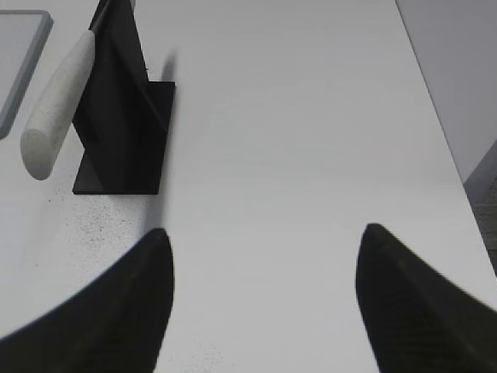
sideways offset of the handle @ 47,126 from fingertips: Left 12.9 centimetres
lateral gap to the black knife stand @ 121,119: Left 12.7 centimetres
tool tip to the black knife stand @ 121,119 along axis: 26.8 centimetres
